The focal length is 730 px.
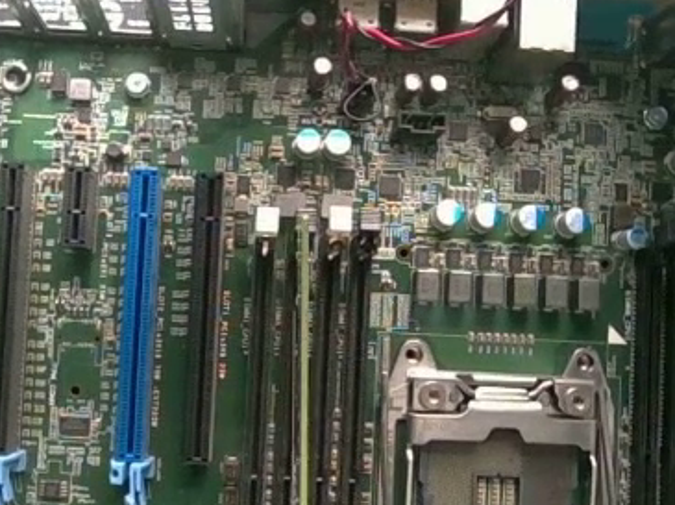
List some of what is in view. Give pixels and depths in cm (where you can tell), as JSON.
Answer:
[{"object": "ram", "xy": [304, 396]}, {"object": "open silver CPU socket", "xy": [500, 491], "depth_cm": 23.5}, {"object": "motherboard", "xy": [67, 413], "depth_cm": 22.2}, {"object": "white latches", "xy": [269, 221], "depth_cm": 21.8}]

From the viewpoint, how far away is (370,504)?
9.00 inches

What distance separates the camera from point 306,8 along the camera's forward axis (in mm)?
245

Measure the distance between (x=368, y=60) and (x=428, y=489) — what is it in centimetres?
14.1

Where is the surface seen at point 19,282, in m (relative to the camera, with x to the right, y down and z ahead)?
(-0.100, 0.009, 0.220)

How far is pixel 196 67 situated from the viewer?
242 millimetres

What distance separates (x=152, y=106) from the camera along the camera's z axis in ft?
0.782

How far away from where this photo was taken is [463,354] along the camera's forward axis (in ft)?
0.788

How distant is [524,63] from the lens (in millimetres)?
237

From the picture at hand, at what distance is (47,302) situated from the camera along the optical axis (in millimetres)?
226

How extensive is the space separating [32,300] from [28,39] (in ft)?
0.282

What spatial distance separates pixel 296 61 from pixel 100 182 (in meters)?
0.076

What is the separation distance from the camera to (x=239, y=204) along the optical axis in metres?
0.236

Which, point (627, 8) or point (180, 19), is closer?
point (180, 19)

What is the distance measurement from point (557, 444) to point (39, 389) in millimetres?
167

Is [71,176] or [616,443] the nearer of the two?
[71,176]

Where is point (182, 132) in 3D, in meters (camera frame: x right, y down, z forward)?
(-0.051, -0.039, 0.238)
